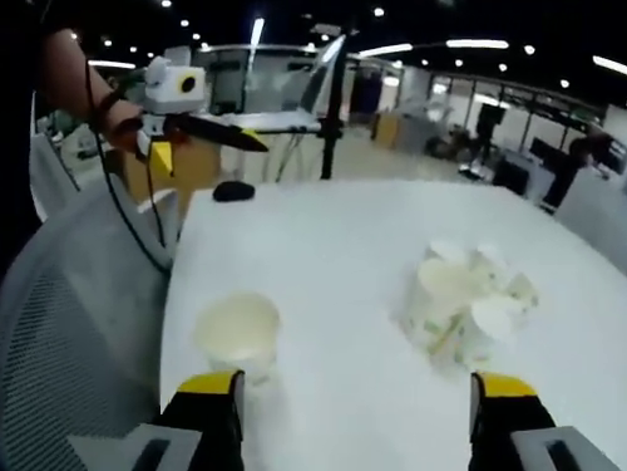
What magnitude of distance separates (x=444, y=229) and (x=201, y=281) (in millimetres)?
493

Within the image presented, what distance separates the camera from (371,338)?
0.920ft

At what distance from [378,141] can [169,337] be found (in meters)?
5.20

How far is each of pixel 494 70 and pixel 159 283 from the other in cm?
622.6

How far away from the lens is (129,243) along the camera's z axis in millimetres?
288

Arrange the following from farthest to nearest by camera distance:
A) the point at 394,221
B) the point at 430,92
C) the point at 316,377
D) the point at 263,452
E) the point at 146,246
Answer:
the point at 430,92
the point at 394,221
the point at 146,246
the point at 316,377
the point at 263,452

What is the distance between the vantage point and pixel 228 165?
223.2 cm

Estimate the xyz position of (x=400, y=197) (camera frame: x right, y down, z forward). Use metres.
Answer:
(0.229, -0.103, 0.679)

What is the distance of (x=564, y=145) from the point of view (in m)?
2.92

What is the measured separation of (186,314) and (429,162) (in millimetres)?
4929

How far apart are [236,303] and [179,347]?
109 mm

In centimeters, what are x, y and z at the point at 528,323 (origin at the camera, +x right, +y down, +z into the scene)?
(32.3, 13.0, 29.0)

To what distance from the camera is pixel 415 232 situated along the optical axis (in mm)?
511

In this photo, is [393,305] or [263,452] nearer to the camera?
[263,452]

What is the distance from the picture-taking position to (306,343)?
0.891 feet

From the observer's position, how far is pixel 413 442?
6.69 inches

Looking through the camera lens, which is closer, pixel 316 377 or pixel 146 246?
pixel 316 377

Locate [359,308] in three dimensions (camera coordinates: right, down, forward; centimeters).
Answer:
(5.7, 9.1, 32.2)

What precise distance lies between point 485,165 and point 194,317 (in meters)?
5.06

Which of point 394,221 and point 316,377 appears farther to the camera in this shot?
point 394,221

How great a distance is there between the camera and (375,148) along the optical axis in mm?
4759

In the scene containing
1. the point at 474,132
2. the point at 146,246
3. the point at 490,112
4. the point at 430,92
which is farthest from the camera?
the point at 430,92

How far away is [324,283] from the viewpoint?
362mm
